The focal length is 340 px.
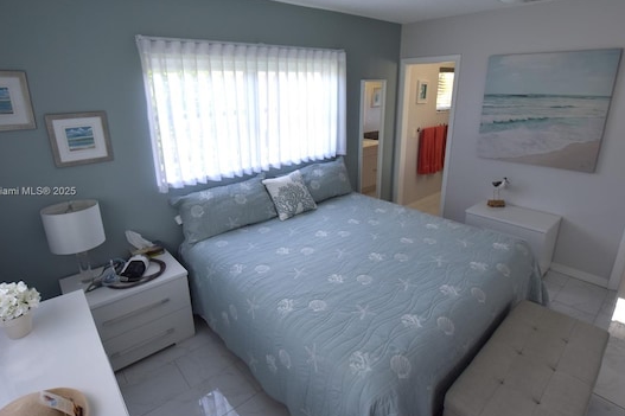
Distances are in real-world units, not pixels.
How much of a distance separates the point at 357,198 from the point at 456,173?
1.30 m

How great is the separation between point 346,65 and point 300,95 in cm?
72

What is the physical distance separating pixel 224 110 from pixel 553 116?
283 cm

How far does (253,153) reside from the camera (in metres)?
2.87

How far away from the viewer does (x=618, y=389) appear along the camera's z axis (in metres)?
2.07

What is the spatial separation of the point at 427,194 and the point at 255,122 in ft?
11.3

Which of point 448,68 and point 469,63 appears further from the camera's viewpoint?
point 448,68

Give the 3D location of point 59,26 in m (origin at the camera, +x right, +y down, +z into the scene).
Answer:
(-1.44, -1.04, 1.85)

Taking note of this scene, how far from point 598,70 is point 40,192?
162 inches

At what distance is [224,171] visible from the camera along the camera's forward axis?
2745mm

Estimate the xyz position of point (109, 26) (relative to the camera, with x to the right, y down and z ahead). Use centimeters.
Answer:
(-125, -112, 201)

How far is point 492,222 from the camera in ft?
10.5

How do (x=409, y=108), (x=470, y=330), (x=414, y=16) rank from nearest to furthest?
(x=470, y=330) → (x=414, y=16) → (x=409, y=108)

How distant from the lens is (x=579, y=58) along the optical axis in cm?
279

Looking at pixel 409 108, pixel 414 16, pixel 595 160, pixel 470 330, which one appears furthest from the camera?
pixel 409 108

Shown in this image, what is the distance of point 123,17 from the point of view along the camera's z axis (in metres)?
2.05

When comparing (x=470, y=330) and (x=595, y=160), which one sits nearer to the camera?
(x=470, y=330)

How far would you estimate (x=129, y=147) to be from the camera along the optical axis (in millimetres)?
2263

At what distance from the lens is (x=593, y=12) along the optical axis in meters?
2.69

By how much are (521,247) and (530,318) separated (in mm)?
572

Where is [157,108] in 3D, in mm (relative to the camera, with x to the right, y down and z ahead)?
(-1078, -693, 2291)

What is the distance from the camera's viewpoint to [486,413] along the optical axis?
1.44 m

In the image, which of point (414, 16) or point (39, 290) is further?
point (414, 16)
